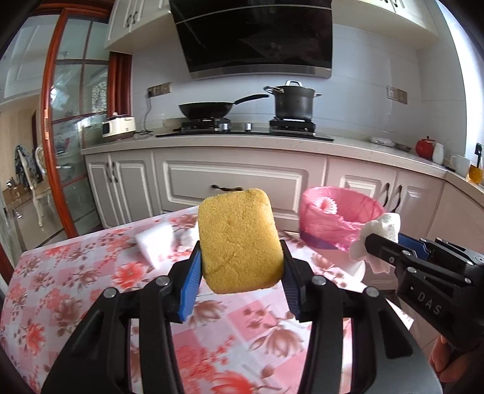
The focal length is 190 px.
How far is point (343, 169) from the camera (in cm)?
57.3
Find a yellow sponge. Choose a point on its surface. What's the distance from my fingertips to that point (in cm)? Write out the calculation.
Where the fingertips would meet: pixel (240, 248), depth: about 13.1 cm
Yellow sponge: pixel (240, 241), depth: about 10.6 cm
Ahead = object depth - fingertip depth = 10.6 - 13.1 = -2.5 cm
Right of the fingertips: about 0.0 cm
Down from the fingertips: about -1.1 cm
Straight-line distance = sqrt(ahead^2 + right^2 + down^2) = sqrt((-2.5)^2 + 0.0^2 + (-1.1)^2) = 2.7 cm
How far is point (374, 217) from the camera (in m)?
0.421
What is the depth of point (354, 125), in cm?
94.0
